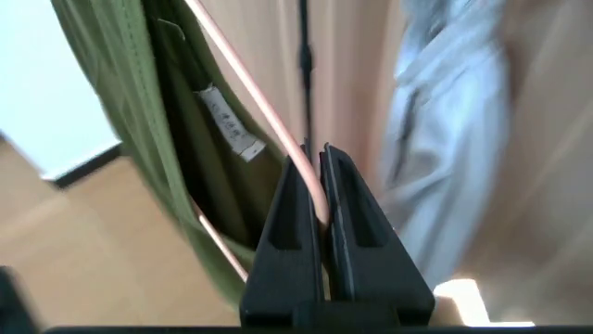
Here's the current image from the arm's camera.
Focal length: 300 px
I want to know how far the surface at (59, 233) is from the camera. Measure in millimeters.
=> 1371 mm
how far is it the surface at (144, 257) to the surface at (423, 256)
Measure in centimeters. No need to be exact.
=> 120 cm
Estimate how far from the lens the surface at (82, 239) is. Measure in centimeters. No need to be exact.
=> 134 cm
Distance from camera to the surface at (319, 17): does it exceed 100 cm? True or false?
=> False
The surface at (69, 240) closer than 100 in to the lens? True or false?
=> True
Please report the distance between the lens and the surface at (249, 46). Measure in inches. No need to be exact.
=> 35 in
